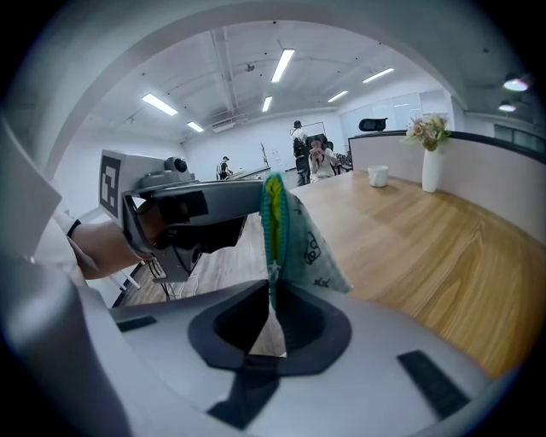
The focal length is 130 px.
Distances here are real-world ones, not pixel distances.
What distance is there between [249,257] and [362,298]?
1.447 meters

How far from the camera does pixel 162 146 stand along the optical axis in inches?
137.67

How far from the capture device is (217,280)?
129.4 centimetres

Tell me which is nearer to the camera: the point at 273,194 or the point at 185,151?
the point at 273,194

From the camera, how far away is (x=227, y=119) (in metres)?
4.229

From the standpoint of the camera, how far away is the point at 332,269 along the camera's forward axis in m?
0.097

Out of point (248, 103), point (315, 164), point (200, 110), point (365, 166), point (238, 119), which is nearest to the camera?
point (365, 166)

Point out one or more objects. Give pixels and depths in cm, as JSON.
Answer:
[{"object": "teal zipper pouch", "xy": [305, 248], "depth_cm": 10.4}]

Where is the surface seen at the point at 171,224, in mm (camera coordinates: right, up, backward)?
(-90, -8, -97)

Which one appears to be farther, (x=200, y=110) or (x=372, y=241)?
(x=200, y=110)

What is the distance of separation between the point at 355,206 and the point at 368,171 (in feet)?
0.839

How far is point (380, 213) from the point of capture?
0.342 meters

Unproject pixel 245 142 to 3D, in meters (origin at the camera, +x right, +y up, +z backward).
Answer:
(-1.172, 3.106, -5.008)

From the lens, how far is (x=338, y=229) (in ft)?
1.150

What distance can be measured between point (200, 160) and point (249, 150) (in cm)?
222.4

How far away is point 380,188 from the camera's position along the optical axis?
0.493 m

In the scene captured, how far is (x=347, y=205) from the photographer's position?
0.449 metres

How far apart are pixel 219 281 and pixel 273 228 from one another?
1493 millimetres
